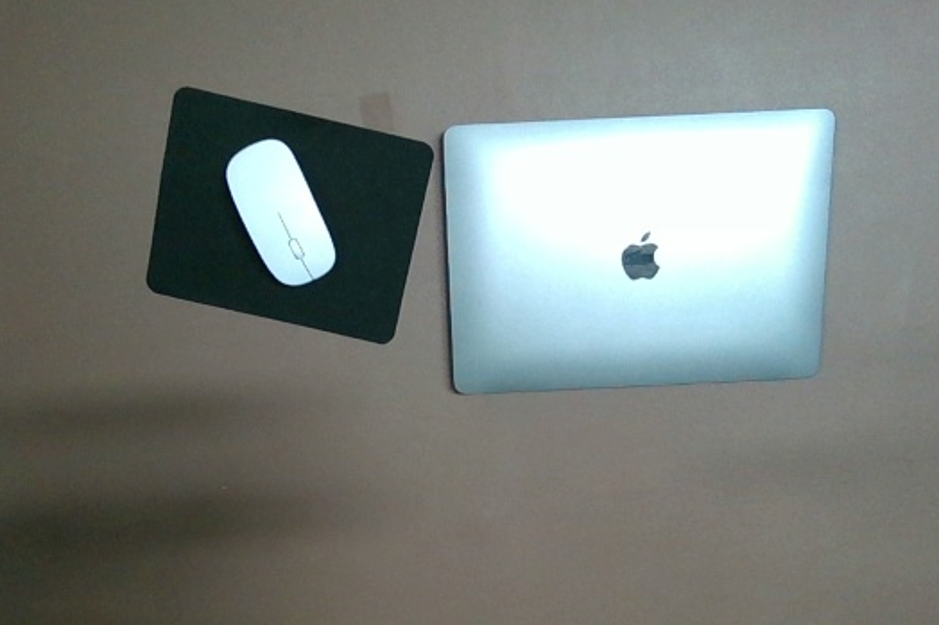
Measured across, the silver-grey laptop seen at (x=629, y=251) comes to twenty-one centimetres.
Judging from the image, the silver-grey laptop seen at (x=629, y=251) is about thirty centimetres long.
